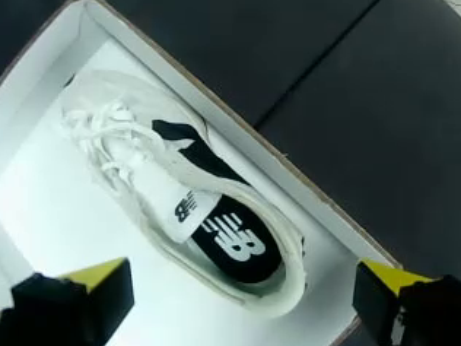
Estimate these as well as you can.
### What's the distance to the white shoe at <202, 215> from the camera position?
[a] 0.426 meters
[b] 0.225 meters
b

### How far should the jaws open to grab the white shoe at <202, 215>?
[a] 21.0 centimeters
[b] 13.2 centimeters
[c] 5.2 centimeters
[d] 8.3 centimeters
d

